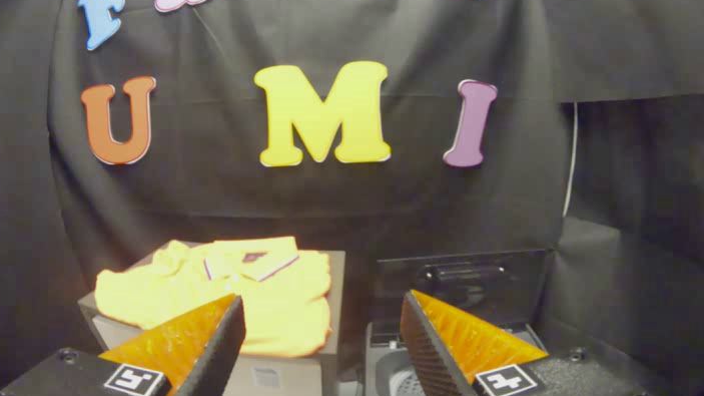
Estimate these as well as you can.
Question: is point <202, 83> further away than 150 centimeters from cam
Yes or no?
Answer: no

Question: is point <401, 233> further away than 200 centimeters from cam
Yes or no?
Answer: no

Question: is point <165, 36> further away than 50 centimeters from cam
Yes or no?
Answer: yes

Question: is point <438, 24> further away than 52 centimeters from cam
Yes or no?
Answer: yes

